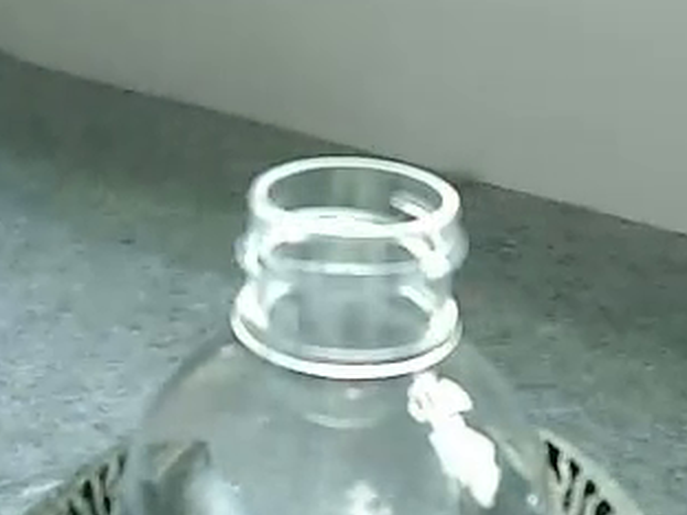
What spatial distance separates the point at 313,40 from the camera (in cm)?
57.2

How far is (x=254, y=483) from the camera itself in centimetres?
9.4

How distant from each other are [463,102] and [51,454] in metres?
0.294

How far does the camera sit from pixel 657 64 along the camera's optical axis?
1.517 feet

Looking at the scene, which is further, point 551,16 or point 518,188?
point 518,188

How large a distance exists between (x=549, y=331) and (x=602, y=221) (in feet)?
0.363

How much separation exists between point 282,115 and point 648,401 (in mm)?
318

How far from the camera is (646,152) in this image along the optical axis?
482 mm

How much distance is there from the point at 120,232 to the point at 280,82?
165 millimetres

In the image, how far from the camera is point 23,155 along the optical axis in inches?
22.37

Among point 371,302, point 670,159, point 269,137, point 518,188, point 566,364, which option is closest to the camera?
point 371,302

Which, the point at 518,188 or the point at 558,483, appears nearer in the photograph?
the point at 558,483

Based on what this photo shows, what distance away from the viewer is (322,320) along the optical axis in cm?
9.4

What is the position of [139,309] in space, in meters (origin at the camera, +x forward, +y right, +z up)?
(0.422, -0.086, -0.022)

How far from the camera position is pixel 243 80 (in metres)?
0.616

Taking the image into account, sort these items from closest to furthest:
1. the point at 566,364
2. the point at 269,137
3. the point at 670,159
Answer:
the point at 566,364, the point at 670,159, the point at 269,137

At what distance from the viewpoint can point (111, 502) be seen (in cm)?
10.5

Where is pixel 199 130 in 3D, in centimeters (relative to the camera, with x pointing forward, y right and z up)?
(60.2, -8.7, 7.7)

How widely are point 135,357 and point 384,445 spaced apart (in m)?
0.308

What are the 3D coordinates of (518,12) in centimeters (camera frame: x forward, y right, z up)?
(49.2, 8.7, 12.2)

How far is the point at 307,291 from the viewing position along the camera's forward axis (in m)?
0.092

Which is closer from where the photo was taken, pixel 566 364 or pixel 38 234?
pixel 566 364

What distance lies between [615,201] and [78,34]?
1.288ft
